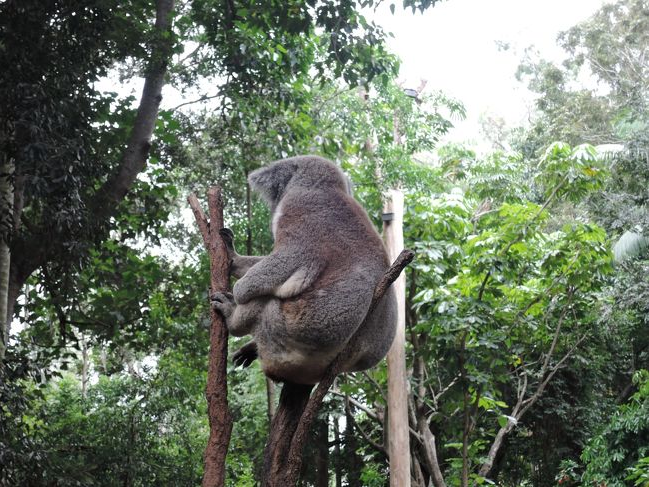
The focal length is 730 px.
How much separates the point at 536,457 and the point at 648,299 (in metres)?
2.96

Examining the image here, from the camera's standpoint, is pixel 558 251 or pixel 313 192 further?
pixel 558 251

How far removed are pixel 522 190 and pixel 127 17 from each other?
5.32 m

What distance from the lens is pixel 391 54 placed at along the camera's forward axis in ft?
26.2

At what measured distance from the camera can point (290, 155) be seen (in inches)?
270

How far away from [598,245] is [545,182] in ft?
3.05

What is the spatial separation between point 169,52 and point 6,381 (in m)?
3.14

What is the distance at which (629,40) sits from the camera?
18068mm

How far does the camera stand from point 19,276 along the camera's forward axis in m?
6.19

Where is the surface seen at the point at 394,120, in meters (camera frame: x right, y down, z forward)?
(0.95, -1.66, 9.85)

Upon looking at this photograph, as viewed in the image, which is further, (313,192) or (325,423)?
(325,423)

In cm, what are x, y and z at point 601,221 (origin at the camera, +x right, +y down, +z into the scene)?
(433, -34, 1140)

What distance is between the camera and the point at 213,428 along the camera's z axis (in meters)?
2.72

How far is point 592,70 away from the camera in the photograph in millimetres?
18864

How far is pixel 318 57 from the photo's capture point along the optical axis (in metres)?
8.11

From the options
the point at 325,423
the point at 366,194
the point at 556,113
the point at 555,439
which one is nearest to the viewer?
the point at 366,194

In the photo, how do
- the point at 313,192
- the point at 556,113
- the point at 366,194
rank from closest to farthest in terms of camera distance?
1. the point at 313,192
2. the point at 366,194
3. the point at 556,113

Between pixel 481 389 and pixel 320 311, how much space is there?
421cm

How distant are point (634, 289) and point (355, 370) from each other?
26.3ft

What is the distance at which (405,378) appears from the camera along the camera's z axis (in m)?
6.50

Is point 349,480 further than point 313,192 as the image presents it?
Yes

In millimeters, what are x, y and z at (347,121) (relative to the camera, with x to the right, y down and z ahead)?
(254, -1348, 8055)

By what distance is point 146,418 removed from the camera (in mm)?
7628
